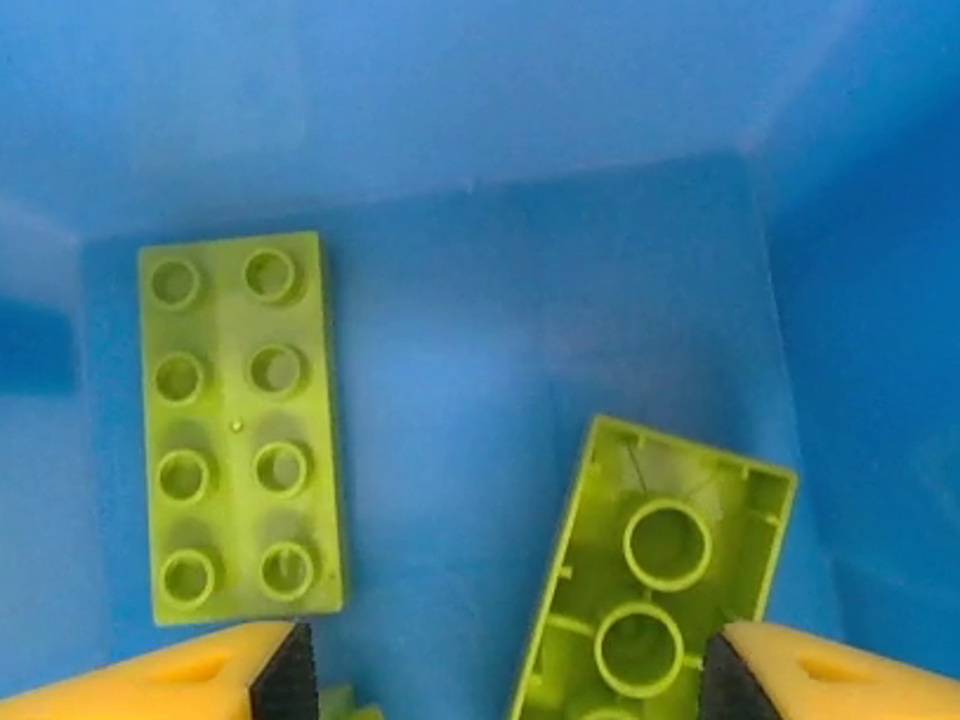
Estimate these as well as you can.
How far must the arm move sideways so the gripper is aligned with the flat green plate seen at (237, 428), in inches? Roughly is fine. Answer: 2 inches left.
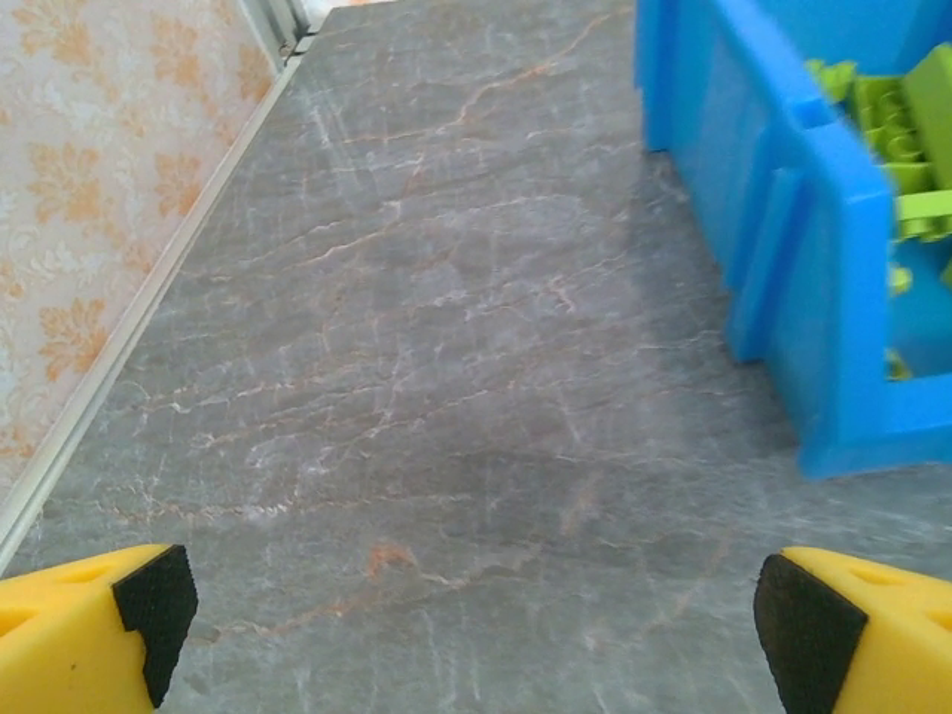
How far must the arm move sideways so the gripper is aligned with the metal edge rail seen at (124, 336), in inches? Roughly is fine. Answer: 8 inches left.
